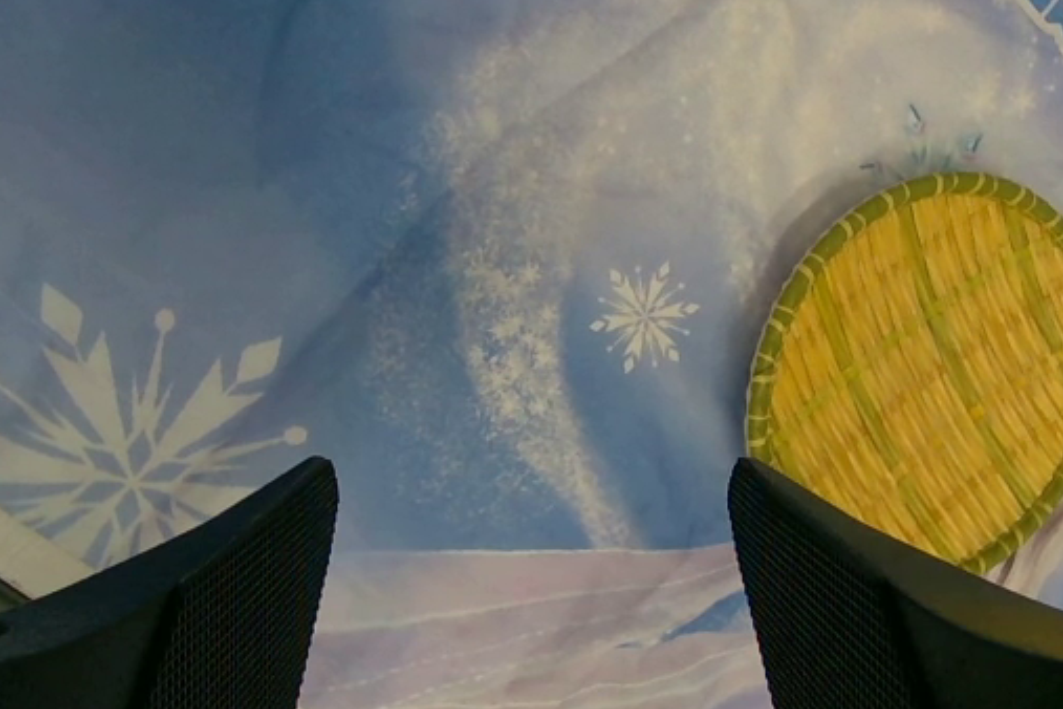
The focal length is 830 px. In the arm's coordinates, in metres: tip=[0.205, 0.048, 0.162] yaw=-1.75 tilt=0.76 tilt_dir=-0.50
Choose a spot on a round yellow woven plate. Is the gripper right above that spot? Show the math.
Round yellow woven plate: at (927, 389)
Spot straight below the gripper: (413, 362)
Error right in the picture ~ 0.215 m
Error up in the picture ~ -0.020 m
Picture right, in the arm's axes = (cos(yaw), sin(yaw)) = (cos(-1.75), sin(-1.75)) = (-0.178, -0.984)
Picture up, in the arm's axes = (-sin(yaw), cos(yaw)) = (0.984, -0.178)
Move = error right * picture right + error up * picture up = 0.215 * (-0.178, -0.984) + (-0.020) * (0.984, -0.178) = (-0.058, -0.208) m
Goal = tip + move = (0.205, 0.048) + (-0.058, -0.208) = (0.147, -0.160) m
Distance to move = sqrt((-0.058)**2 + (-0.208)**2) = 0.216 m
Lined up (within 0.02 m)? 0.216 >= 0.02, so no
